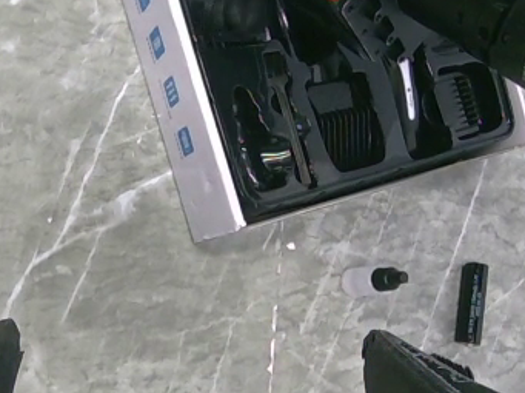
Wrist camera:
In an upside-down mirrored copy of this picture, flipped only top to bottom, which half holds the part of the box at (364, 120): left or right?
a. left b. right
b
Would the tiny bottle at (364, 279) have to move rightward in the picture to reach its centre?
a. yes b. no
b
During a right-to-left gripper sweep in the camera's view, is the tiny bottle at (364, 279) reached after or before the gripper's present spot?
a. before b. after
a
